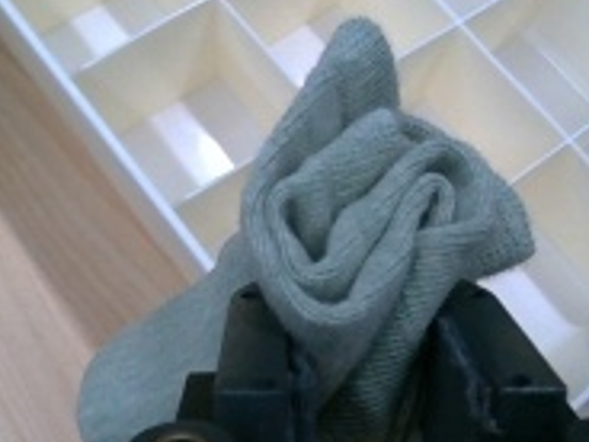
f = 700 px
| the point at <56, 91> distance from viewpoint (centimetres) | 22.2 |
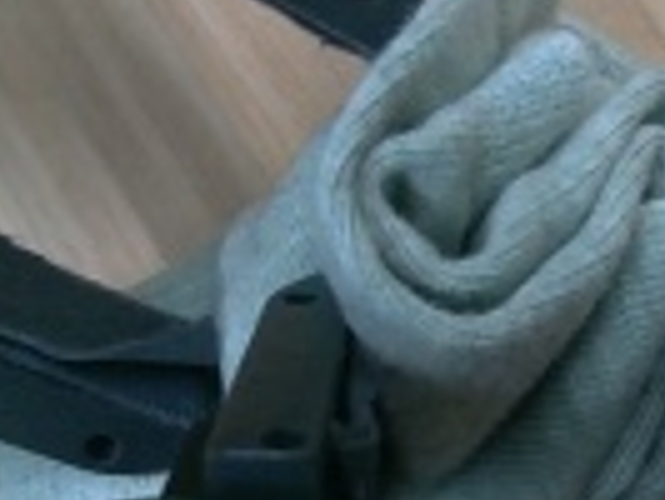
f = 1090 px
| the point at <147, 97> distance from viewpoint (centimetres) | 14.3 |
